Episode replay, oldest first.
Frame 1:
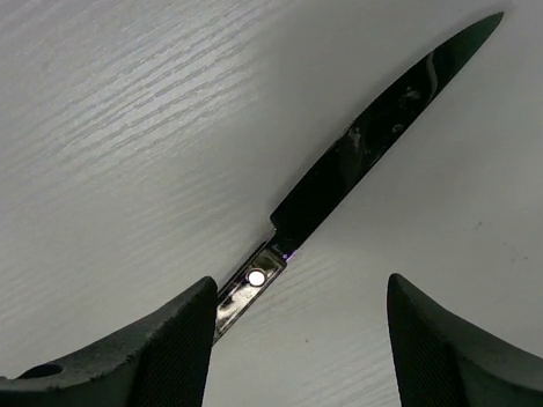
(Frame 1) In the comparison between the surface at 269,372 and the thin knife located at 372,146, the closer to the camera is the thin knife located at 372,146.
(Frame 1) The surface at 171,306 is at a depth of 0.116 meters.
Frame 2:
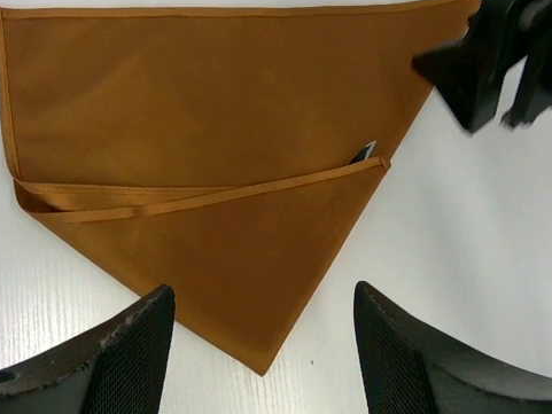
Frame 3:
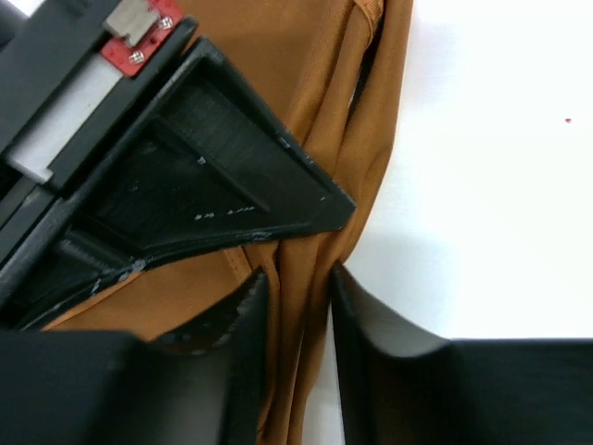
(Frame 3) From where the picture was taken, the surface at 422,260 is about 0.140 meters away.
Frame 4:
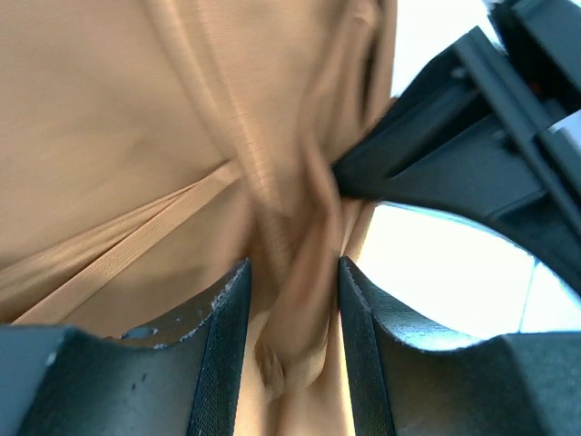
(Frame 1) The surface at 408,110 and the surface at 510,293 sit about 0.094 meters from each other.
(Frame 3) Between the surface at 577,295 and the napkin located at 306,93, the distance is 0.121 meters.
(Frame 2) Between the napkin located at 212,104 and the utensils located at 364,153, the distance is 0.149 meters.
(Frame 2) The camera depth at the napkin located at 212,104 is 0.393 meters.
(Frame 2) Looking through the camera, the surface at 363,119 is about 0.439 meters away.
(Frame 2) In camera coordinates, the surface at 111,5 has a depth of 0.380 meters.
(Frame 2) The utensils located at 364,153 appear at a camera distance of 0.433 meters.
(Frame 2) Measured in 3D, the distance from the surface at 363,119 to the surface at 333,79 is 0.047 meters.
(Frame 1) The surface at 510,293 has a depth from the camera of 0.187 meters.
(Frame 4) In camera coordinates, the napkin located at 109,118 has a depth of 0.122 meters.
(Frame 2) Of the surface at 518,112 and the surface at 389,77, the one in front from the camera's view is the surface at 518,112.
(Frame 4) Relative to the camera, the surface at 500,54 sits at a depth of 0.115 meters.
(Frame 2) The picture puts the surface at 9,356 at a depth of 0.316 meters.
